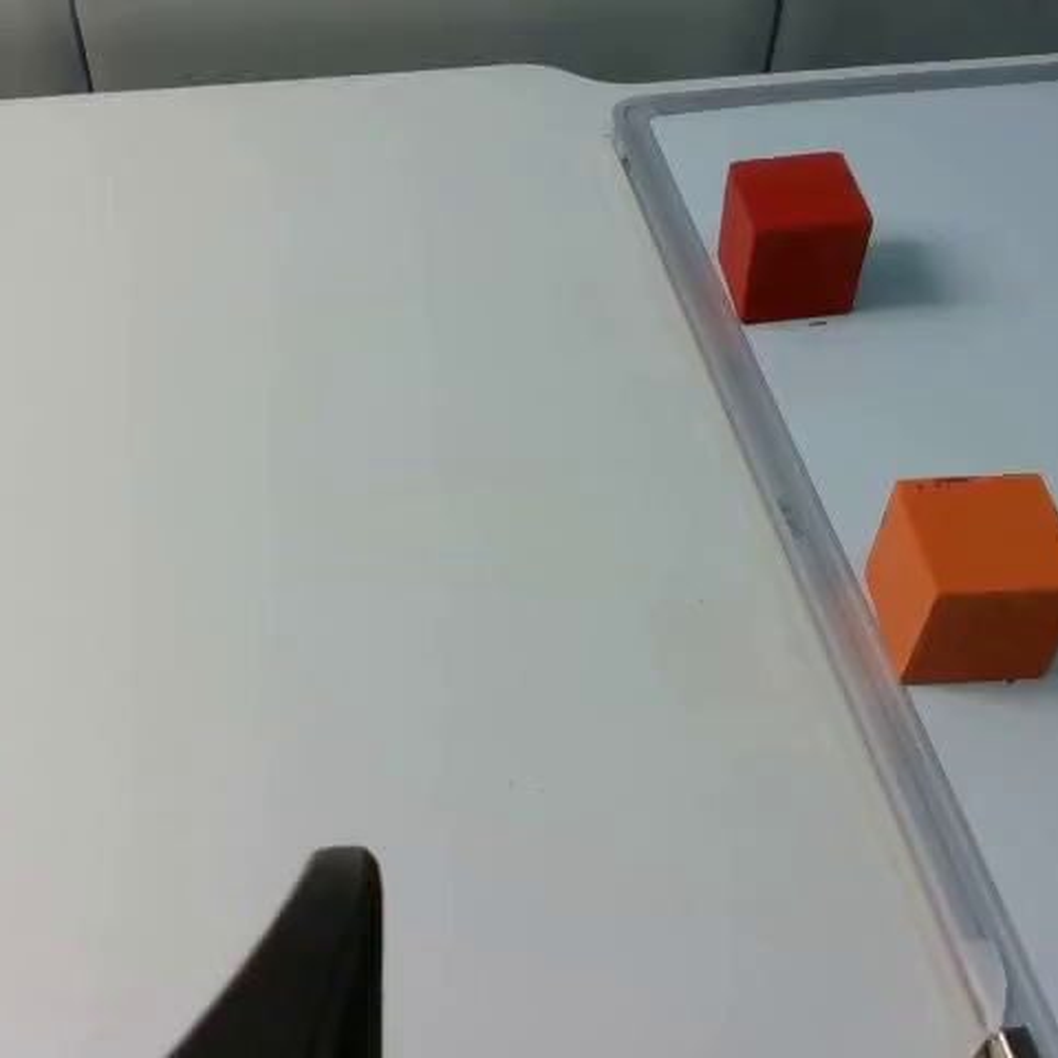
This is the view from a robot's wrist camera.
how wide the red cube at (794,241) is? Reply in plain English. Answer: Around 6.4 centimeters across.
Is it the orange cube at (975,574) or the whiteboard at (984,353) that's farther from the camera? Reply in plain English. Answer: Farther: the whiteboard
